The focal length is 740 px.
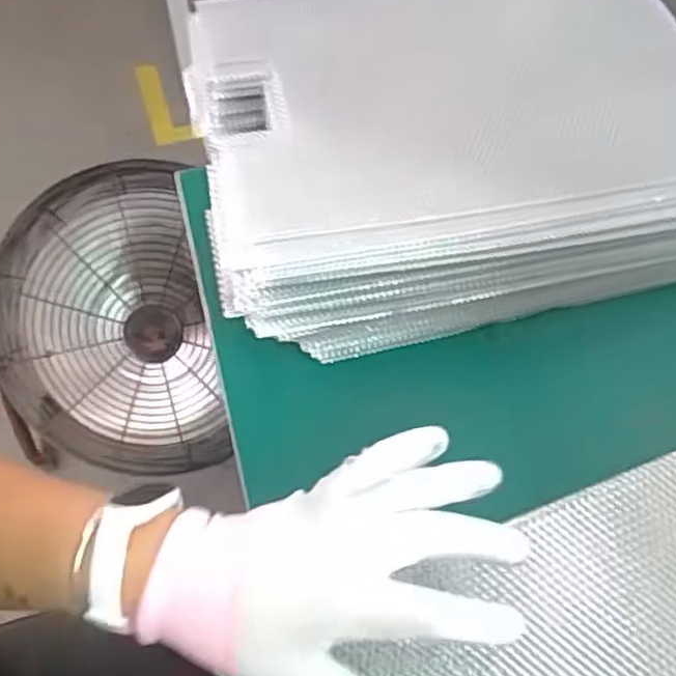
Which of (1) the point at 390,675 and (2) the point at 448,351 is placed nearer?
(1) the point at 390,675

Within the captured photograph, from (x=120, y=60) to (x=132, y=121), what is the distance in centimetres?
16.8

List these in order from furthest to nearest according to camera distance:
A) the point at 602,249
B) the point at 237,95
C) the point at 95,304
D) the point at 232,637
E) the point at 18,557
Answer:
the point at 95,304, the point at 237,95, the point at 602,249, the point at 18,557, the point at 232,637

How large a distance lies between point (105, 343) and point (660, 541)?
0.795 metres

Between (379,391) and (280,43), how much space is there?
0.926 feet

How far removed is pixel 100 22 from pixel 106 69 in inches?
4.93

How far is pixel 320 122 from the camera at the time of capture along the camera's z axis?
600 millimetres

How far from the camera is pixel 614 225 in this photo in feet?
1.465

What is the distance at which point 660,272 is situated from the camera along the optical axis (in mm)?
508

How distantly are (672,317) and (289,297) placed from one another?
27.8 cm

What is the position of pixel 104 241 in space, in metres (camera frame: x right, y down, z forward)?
(-0.318, -0.130, 1.021)

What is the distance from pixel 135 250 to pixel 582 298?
693mm

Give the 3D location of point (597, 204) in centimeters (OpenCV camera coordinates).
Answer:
(15.4, -7.8, 44.6)

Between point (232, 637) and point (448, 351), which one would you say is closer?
point (232, 637)

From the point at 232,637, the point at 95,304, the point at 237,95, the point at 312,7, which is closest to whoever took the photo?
the point at 232,637

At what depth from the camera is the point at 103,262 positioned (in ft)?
3.352

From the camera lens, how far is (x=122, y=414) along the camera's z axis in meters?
1.072

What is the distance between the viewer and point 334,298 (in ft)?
1.452

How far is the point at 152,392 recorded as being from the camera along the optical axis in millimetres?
1066

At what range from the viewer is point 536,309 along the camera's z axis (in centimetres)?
50.4

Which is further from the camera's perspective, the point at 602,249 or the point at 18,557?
the point at 602,249

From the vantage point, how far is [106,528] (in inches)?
13.65

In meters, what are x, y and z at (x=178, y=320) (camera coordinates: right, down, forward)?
(-0.224, -0.023, 1.049)
